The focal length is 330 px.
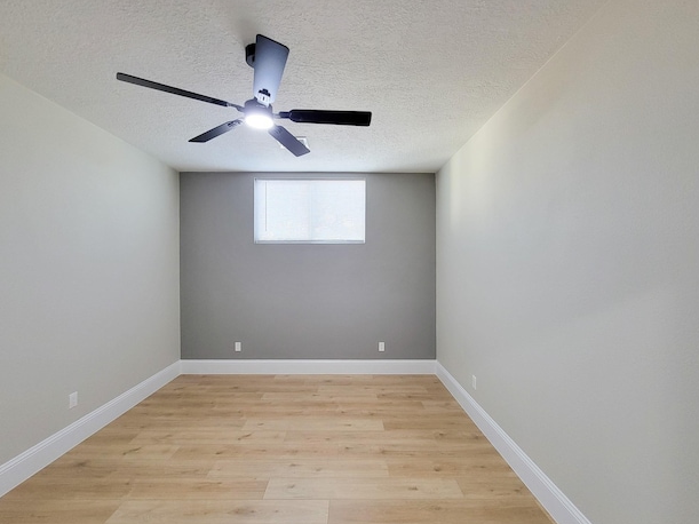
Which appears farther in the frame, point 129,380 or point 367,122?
point 129,380

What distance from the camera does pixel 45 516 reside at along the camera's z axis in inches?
70.0

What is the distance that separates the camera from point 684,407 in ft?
3.59

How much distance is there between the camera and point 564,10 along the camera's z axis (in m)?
1.46

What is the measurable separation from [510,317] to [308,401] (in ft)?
6.91

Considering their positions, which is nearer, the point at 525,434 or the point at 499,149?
the point at 525,434

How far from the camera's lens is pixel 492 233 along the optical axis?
8.34ft

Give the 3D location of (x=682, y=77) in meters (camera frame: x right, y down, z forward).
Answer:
(1.12, -0.62, 1.11)

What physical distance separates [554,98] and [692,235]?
1071 millimetres

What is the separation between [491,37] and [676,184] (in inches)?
41.9

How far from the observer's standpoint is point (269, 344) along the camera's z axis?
4116 millimetres

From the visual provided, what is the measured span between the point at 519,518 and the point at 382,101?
2.62 metres

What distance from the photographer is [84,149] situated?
2.57 m

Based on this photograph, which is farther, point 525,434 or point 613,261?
point 525,434

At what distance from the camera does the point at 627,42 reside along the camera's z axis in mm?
1326

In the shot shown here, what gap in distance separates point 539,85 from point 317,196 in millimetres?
2751

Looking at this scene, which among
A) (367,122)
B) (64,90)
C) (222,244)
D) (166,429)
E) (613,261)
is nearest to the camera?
(613,261)

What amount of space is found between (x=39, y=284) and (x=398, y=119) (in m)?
2.78

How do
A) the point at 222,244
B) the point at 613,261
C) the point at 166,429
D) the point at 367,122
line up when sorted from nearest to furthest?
the point at 613,261 → the point at 367,122 → the point at 166,429 → the point at 222,244

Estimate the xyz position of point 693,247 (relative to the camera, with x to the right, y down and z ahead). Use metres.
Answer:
(1.12, -0.05, 1.07)

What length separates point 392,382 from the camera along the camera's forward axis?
384 cm

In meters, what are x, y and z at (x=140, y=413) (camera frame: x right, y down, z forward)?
(-1.94, 1.41, 3.02)

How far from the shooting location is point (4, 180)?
197 cm
